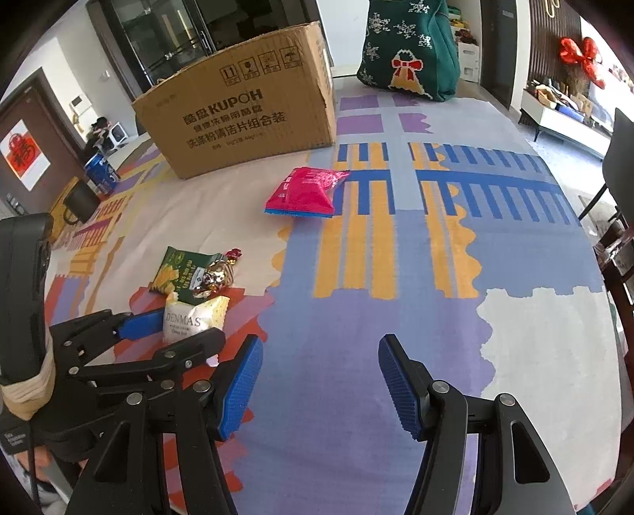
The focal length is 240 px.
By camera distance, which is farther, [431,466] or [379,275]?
[379,275]

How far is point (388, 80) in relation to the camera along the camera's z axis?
0.299 metres

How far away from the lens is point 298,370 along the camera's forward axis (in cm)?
14.5

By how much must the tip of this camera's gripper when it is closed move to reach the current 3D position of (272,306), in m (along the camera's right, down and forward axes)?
(-0.036, -0.012, 0.043)

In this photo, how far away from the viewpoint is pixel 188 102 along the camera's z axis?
0.192 m

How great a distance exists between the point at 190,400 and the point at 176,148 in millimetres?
312

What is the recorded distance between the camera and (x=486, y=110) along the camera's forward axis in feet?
0.867

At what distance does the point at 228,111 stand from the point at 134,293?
0.743 ft

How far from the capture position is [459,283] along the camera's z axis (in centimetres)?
15.0

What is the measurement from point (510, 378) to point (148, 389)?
198 millimetres

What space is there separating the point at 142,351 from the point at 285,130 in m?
0.272

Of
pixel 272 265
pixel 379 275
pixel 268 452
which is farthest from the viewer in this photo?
pixel 272 265

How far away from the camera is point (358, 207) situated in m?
0.202

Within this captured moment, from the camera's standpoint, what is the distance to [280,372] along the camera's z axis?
0.481 ft

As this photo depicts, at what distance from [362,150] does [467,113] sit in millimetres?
206

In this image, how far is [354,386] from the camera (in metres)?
0.133

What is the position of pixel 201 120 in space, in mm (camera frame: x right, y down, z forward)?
(-138, -176, 217)

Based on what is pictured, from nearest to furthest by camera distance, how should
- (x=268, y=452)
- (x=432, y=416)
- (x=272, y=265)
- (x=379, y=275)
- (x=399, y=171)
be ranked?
(x=432, y=416) → (x=268, y=452) → (x=379, y=275) → (x=272, y=265) → (x=399, y=171)

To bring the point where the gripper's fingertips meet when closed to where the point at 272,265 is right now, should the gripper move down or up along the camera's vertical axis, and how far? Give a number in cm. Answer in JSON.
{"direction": "up", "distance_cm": 4.3}

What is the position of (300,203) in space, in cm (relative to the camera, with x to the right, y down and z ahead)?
(-1.6, -5.5, 18.9)

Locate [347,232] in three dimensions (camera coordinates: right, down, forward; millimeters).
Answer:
(21, -32, 191)

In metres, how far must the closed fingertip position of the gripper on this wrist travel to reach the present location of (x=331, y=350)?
0.023

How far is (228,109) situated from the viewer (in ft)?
0.687

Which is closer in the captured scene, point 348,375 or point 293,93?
point 348,375

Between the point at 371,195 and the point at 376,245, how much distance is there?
0.181 feet

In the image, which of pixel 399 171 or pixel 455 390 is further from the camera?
pixel 399 171

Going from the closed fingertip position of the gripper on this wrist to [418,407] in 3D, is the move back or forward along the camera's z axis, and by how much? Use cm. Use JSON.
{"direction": "back", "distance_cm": 6.1}
